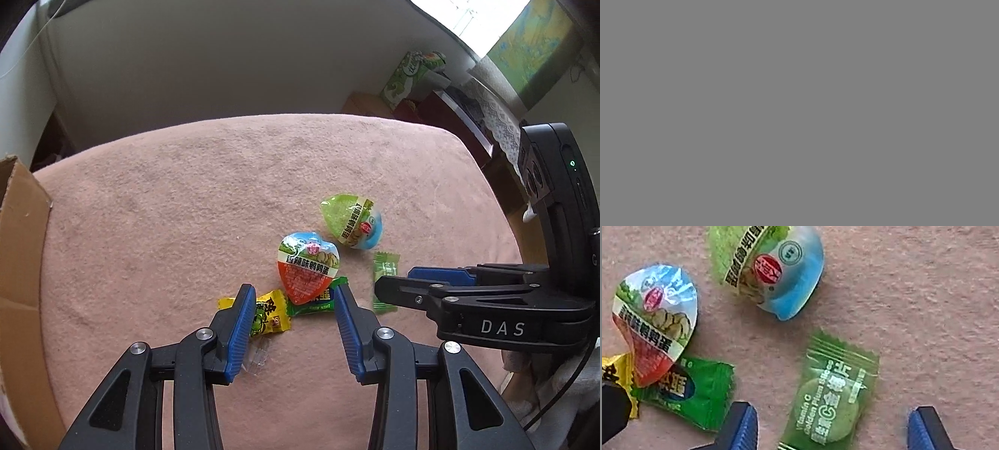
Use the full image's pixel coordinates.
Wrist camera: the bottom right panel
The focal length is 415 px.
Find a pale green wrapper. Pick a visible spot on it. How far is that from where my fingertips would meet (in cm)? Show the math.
Where the fingertips would meet: at (830, 425), depth ≈ 12.9 cm
Pale green wrapper: at (830, 417), depth ≈ 12.6 cm
Ahead = object depth - fingertip depth = 12.6 - 12.9 = -0.3 cm
Right of the fingertips ≈ 0.0 cm
Down from the fingertips ≈ -0.4 cm
Straight-line distance = sqrt(ahead^2 + right^2 + down^2) = sqrt((-0.3)^2 + 0.0^2 + (-0.4)^2) = 0.5 cm
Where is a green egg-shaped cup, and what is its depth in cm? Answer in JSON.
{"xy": [769, 256], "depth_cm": 12.4}
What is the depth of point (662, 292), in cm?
13.8
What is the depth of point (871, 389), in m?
0.13
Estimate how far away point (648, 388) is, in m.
0.15
